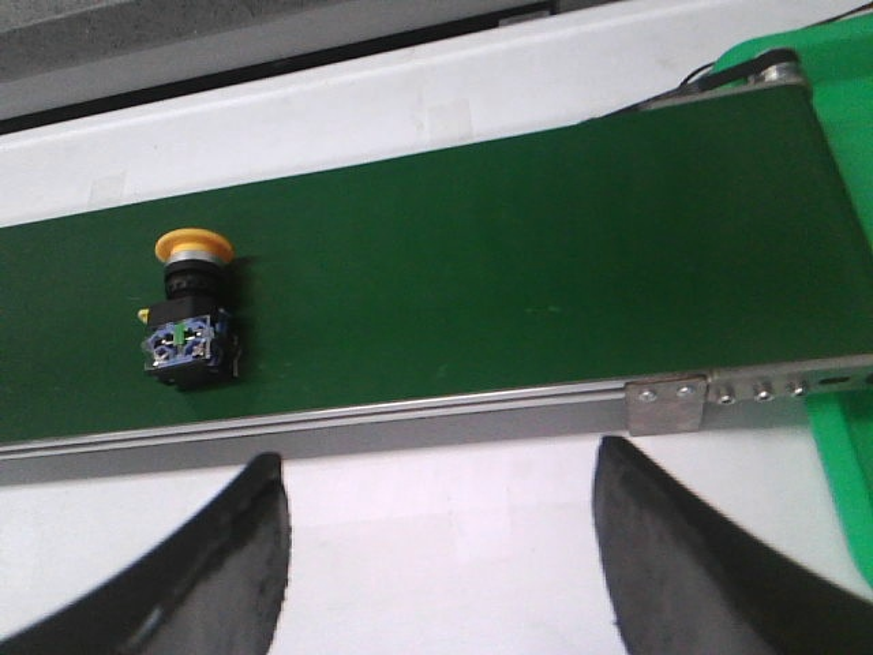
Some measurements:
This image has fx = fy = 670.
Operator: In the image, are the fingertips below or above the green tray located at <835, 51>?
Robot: below
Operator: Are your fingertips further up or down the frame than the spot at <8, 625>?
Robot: up
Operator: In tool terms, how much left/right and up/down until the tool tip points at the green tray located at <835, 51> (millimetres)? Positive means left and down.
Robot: [-228, -75]
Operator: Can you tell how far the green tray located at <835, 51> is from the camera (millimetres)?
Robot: 392
